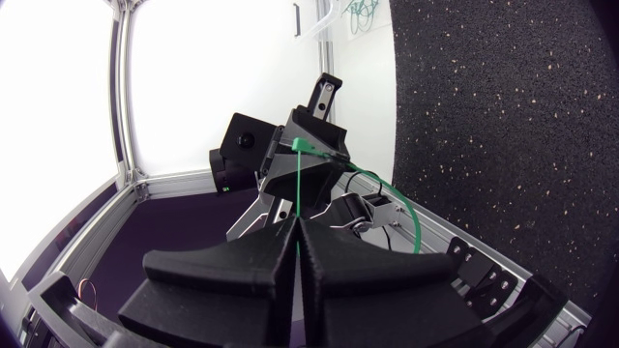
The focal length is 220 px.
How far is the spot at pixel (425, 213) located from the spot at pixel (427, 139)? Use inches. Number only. 5.8
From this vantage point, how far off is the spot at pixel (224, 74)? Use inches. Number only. 26.5
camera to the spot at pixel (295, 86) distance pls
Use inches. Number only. 29.9
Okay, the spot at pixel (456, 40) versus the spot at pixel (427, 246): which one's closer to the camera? spot at pixel (456, 40)
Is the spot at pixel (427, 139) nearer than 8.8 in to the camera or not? No.
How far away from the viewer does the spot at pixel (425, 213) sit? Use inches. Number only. 15.3
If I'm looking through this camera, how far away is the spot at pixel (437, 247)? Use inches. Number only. 13.5
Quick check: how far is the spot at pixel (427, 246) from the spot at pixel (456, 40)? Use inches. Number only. 15.4
